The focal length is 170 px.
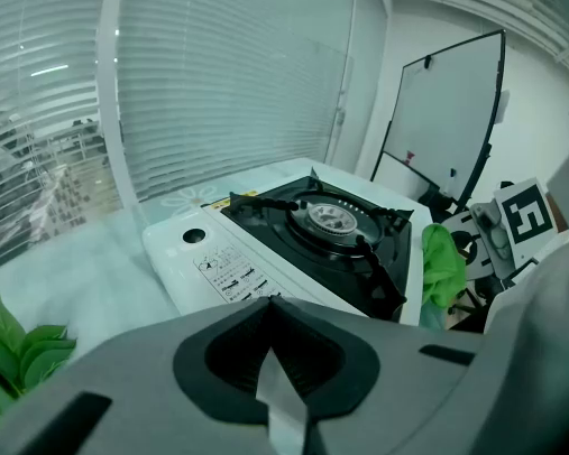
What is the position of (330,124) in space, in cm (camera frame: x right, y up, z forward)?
(29.2, 61.4, 91.5)

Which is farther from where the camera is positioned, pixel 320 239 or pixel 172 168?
pixel 172 168

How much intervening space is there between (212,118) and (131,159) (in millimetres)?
233

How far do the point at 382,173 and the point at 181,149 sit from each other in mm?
1990

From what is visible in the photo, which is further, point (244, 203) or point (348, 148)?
point (348, 148)

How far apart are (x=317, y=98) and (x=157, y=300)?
935 millimetres

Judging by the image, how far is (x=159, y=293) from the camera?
171mm

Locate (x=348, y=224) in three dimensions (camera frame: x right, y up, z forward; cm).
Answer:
(8.4, 0.3, 22.0)

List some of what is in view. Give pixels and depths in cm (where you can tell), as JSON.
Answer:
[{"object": "stove", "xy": [292, 237], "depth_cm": 18.2}, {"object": "whiteboard", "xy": [450, 118]}, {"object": "sprig", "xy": [5, 353]}]

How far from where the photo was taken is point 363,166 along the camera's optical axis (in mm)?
1918

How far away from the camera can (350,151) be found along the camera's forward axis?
5.990ft

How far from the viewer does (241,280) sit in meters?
0.126

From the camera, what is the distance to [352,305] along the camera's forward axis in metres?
0.126

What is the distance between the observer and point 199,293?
4.37 inches

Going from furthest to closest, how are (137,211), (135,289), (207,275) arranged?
(137,211)
(135,289)
(207,275)

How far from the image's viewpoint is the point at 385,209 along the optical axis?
9.20 inches

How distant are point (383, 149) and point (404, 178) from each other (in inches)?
15.14

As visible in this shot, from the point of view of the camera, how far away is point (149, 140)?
0.280 metres
